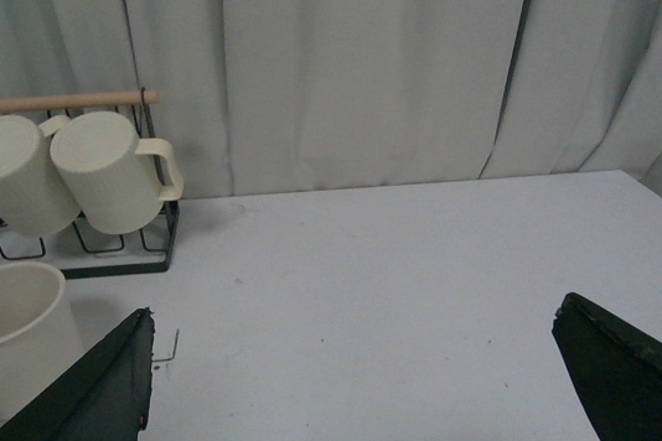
To get my fingers lined up with the cup near (0, 349), which way and how far do I move sideways? left: 20.4 centimetres
Along the approach axis, how far is the cup near (0, 349) ahead of the jaws? 15.6 centimetres
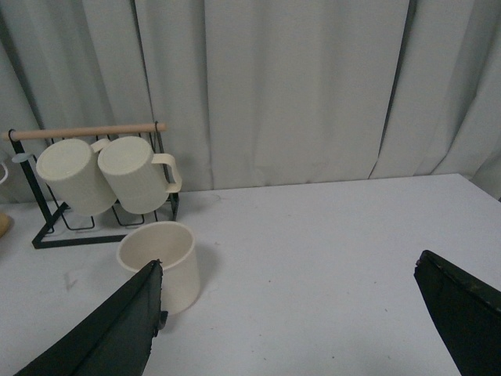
To get my fingers lined up with the cup near (167, 242), which way and how far do I move sideways? left: 12.0 centimetres
Along the approach axis, how far is the cup near (167, 242) ahead of the jaws? 25.1 centimetres
